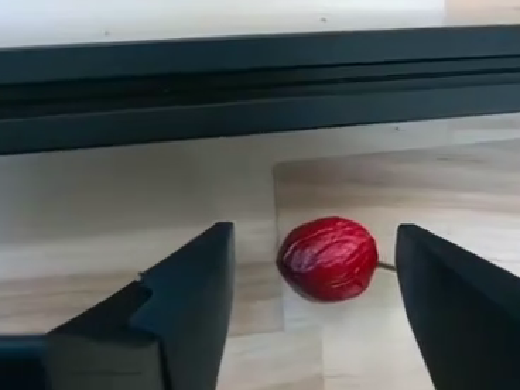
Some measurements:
range to the red berry near (329, 259): 10.5 cm.
the red berry near (329, 259) est. width: 2.1 cm.
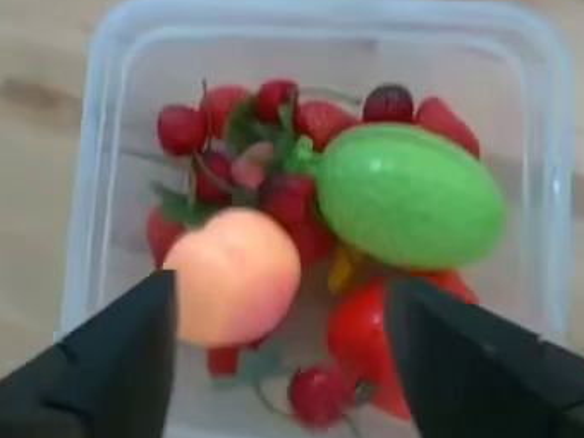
range to the peach-pink fruit near (232, 277): 20.3 cm.
the produce near (407, 200) est. width: 5.1 cm.
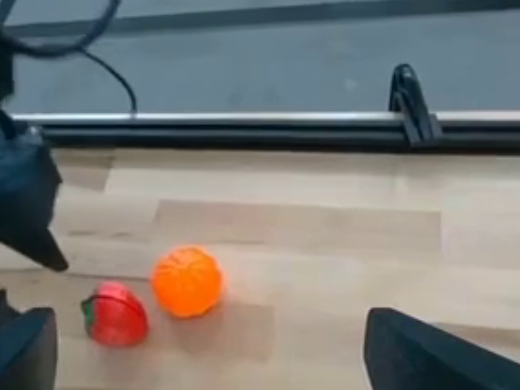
range to the red fruit near (116, 315): 43.0 cm.
the red fruit near (116, 315) est. width: 4.6 cm.
